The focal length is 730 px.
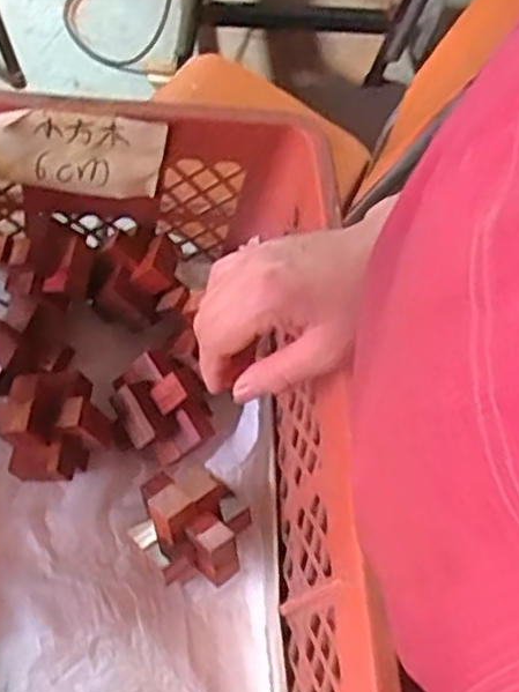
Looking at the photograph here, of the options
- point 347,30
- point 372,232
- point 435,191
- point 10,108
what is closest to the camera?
point 435,191

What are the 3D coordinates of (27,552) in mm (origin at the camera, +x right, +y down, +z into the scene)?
(-169, 152, 504)

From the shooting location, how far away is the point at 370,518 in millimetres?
298

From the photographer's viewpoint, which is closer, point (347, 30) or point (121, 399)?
point (121, 399)

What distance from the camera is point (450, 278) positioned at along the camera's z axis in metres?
0.268

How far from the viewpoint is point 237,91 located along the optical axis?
51.51 inches

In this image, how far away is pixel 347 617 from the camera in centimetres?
40.7

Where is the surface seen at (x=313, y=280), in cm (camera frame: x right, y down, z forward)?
(2.7, -3.4, 41.6)

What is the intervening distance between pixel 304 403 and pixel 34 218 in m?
0.272

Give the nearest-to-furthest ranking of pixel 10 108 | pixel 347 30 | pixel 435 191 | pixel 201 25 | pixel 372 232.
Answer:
1. pixel 435 191
2. pixel 372 232
3. pixel 10 108
4. pixel 201 25
5. pixel 347 30

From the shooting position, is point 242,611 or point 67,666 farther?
point 242,611

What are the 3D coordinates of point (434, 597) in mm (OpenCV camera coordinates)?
(57, 85, 251)

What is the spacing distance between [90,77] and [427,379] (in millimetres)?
1795

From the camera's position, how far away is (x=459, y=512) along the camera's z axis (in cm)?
24.0

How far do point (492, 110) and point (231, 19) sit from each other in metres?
1.706

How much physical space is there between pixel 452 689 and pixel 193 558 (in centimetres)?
26.8

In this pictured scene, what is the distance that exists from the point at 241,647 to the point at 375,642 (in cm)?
17.0

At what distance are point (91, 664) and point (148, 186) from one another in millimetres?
353

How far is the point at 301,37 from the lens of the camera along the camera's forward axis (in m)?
1.939

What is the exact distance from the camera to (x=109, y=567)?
516mm

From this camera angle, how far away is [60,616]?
1.580 feet

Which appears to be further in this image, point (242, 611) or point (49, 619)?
point (242, 611)

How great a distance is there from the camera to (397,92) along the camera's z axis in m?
1.986
